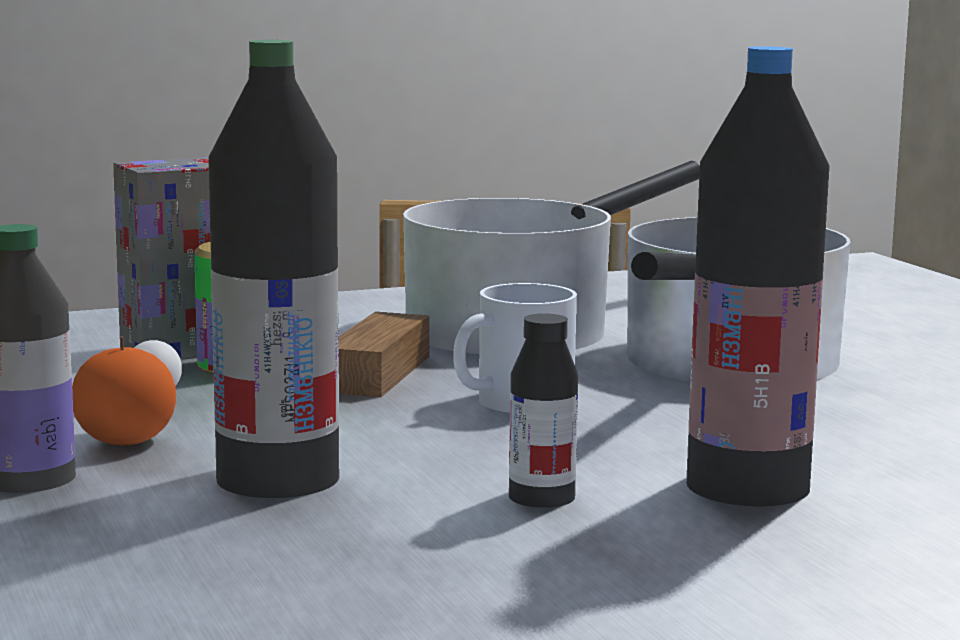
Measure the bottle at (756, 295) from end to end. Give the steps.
Actual size: about 31.4 cm
Edge pixels: (744, 505), (771, 47)
Apparent size = sqrt((771 - 744)^2 + (505 - 47)^2) = 459 px
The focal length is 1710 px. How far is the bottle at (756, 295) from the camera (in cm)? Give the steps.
Depth = focal length * actual size / apparent size = 1710 * 31.4 / 459 = 117.0 cm
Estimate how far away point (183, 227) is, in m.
1.52
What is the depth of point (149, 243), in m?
1.51
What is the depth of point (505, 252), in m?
1.56
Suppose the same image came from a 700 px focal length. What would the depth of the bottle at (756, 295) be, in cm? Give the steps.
Depth = focal length * actual size / apparent size = 700 * 31.4 / 459 = 47.9 cm
